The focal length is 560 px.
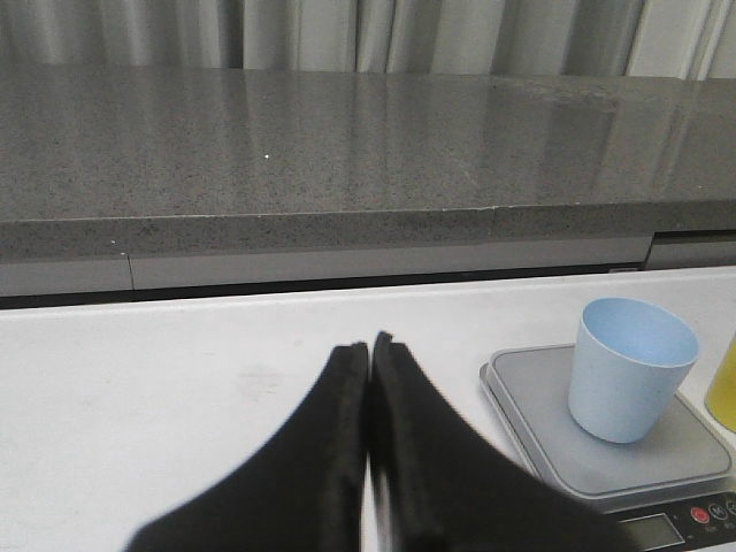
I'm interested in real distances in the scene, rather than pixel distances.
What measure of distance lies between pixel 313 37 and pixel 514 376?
33.00 inches

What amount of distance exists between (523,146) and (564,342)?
0.319m

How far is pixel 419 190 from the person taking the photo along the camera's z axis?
624mm

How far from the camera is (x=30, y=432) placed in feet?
1.392

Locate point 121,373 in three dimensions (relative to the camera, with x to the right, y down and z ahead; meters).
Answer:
(-0.211, 0.104, 0.484)

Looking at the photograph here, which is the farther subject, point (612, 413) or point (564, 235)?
point (564, 235)

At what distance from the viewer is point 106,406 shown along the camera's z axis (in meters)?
0.451

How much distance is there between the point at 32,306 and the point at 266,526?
1.951ft

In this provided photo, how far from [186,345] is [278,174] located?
0.220 metres

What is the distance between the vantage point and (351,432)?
3.31 inches

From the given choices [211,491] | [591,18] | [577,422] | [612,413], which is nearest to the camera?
[211,491]

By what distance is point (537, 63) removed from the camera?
1221 mm

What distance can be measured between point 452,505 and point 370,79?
106.6cm

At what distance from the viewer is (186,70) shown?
1.034 meters

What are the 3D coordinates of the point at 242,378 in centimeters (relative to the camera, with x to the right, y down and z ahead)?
(-10.9, 11.0, 48.6)

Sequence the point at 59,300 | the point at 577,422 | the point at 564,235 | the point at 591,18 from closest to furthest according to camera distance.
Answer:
1. the point at 577,422
2. the point at 59,300
3. the point at 564,235
4. the point at 591,18

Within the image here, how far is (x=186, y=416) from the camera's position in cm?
44.7

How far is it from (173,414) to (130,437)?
0.034m

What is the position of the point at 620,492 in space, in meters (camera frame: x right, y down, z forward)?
(0.161, 0.155, 0.364)

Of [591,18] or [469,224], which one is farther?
[591,18]

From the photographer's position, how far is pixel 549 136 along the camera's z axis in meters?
0.825

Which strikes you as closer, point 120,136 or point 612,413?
point 612,413

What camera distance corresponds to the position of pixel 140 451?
1.366ft
